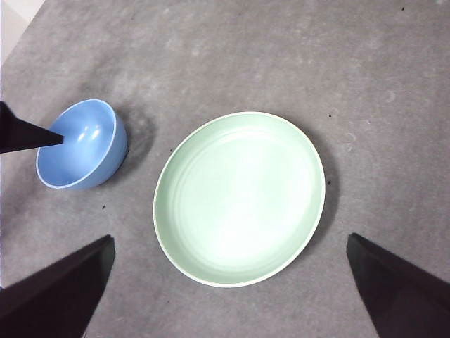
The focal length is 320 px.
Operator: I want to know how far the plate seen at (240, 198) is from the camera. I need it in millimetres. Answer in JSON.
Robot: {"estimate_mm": 362}
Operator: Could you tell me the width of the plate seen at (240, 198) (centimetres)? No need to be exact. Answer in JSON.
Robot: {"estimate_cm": 19}
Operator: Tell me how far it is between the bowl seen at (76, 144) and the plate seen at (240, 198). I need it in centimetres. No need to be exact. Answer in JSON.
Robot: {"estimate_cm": 28}
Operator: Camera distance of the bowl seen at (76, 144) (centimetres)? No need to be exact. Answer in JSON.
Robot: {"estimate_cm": 49}
